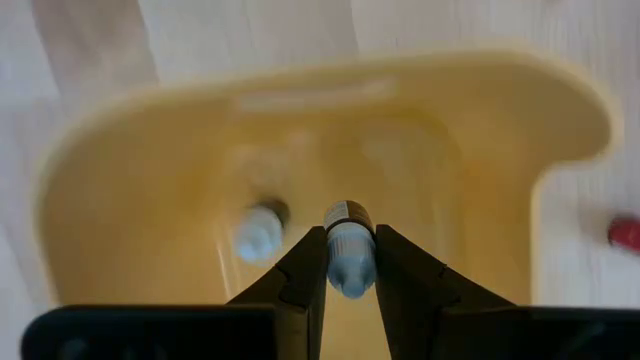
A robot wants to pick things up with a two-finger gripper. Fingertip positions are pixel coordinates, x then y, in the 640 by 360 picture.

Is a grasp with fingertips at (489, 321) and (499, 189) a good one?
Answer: No

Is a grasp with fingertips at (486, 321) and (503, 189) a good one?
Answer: No

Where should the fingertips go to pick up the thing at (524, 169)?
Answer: [[454, 248], [536, 251]]

